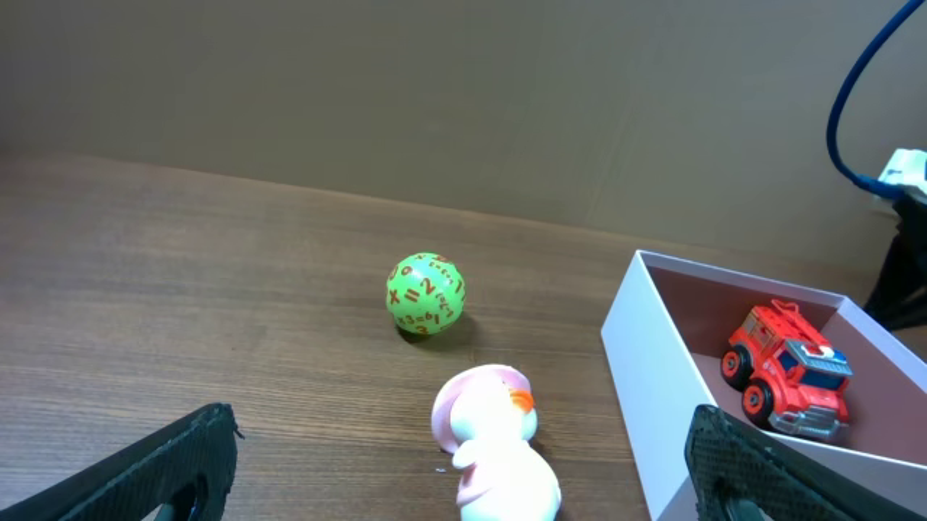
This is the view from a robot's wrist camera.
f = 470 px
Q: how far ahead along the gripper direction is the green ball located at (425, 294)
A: 23.5 centimetres
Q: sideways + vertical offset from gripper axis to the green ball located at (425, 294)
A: 3.0 centimetres left, then 10.5 centimetres down
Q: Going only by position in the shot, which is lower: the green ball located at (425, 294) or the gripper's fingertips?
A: the gripper's fingertips
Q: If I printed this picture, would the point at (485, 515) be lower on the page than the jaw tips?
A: yes
